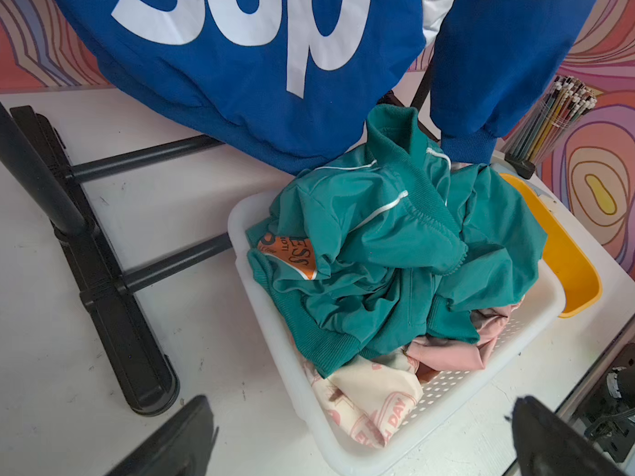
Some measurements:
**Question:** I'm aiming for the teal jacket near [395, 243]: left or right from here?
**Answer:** right

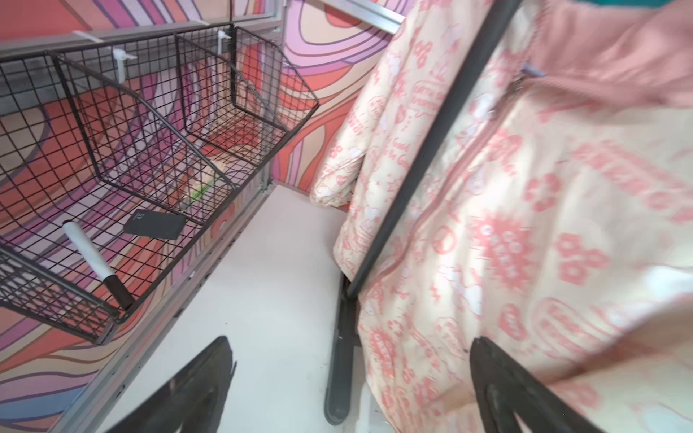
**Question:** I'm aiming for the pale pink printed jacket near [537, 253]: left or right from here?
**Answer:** right

